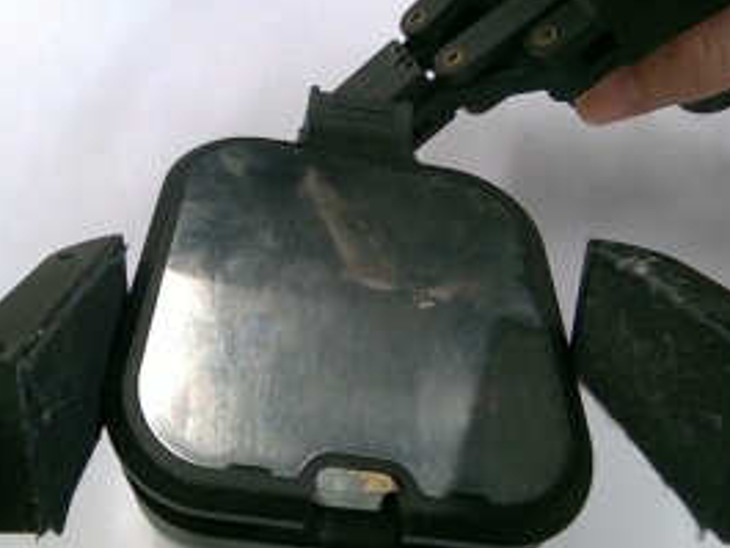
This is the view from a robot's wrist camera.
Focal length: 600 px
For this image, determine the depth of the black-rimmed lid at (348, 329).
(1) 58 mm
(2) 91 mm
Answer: 2
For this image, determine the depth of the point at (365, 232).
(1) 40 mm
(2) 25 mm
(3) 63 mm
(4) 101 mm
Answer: 4
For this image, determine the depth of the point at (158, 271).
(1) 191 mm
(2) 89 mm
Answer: 2
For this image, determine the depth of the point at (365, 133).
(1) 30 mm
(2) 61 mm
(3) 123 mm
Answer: 3
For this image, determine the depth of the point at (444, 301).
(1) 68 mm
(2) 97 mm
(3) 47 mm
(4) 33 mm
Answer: 2
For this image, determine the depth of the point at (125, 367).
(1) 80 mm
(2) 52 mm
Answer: 1
